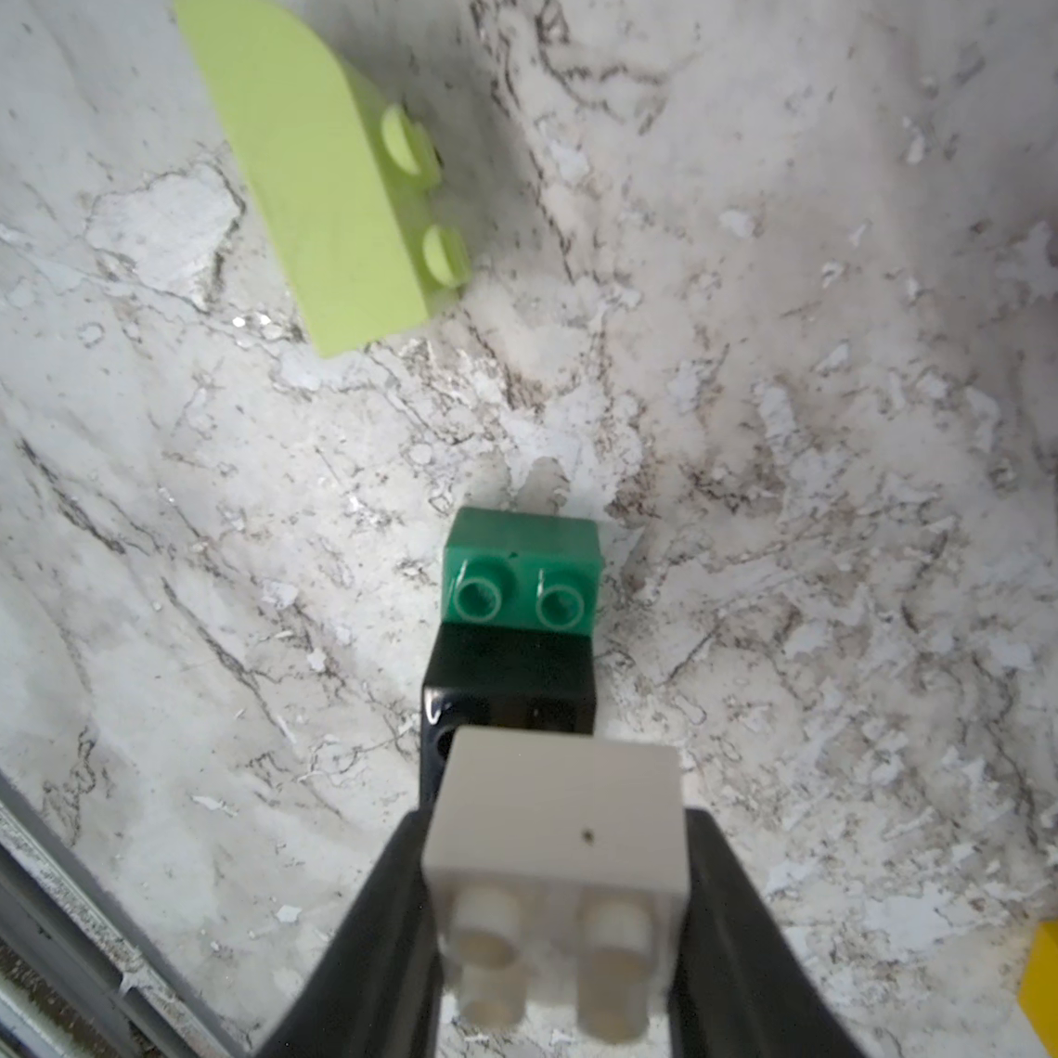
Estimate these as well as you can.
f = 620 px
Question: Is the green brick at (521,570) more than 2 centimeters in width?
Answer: yep

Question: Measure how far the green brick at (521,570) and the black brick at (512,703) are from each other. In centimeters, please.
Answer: 2.3 centimeters

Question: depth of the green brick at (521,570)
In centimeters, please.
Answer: 12.2 centimeters

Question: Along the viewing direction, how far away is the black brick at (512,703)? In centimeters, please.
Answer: 11.3 centimeters

